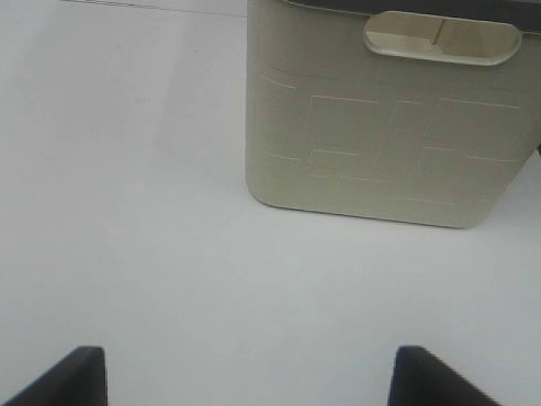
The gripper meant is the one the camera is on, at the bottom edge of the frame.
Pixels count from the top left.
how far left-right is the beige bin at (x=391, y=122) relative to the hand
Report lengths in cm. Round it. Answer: 10 centimeters right or so.
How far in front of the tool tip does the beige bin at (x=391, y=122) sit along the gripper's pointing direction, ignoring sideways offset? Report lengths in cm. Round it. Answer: That'd be 28 centimeters.
